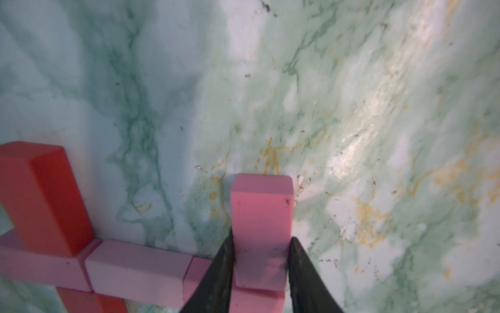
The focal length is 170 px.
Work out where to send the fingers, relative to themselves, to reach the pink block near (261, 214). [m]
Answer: Right 0.001 m, up 0.026 m and back 0.004 m
